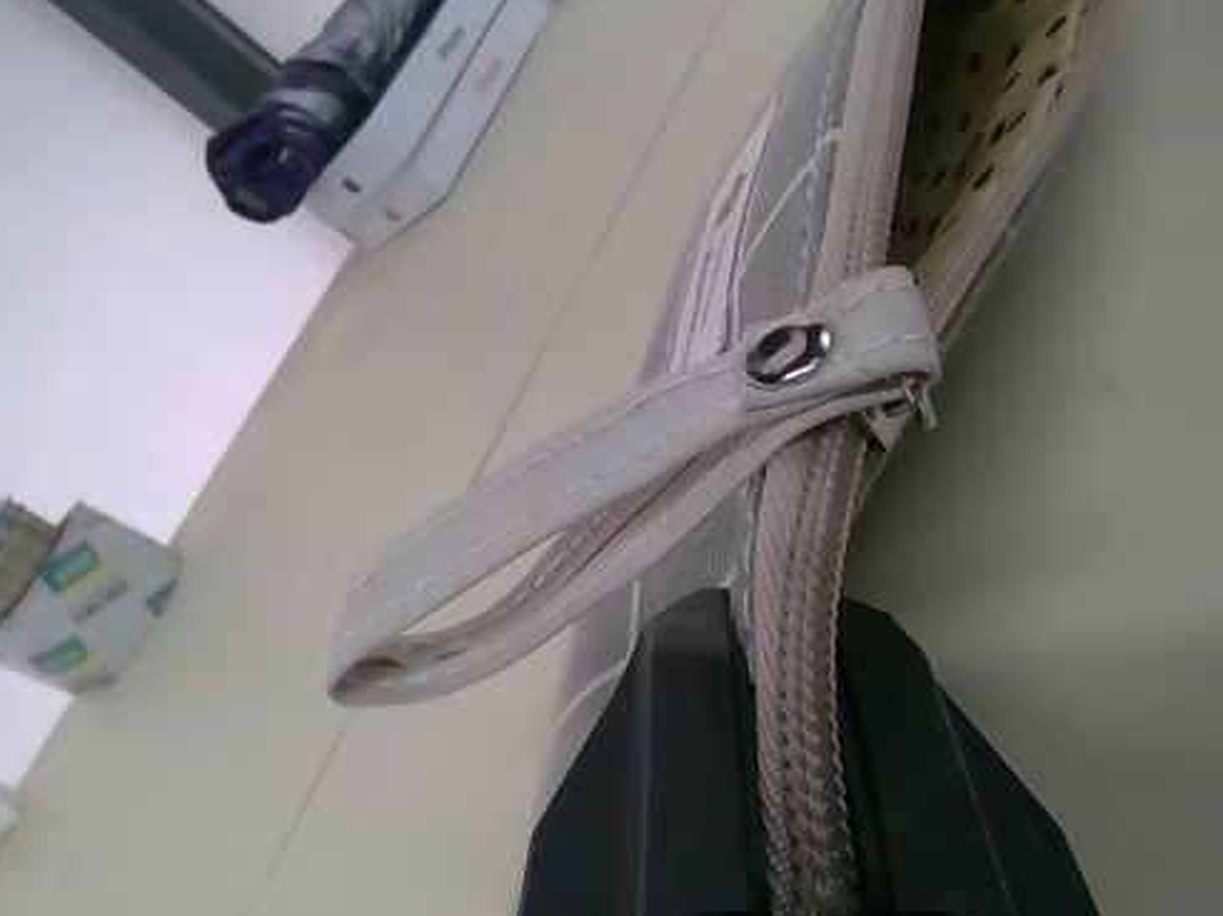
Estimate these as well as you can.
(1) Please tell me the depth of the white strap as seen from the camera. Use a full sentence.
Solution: Along the camera's viewing axis, the white strap is 8.5 cm out.
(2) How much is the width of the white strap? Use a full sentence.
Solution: To grasp the white strap, the gripper must open about 1.4 cm.
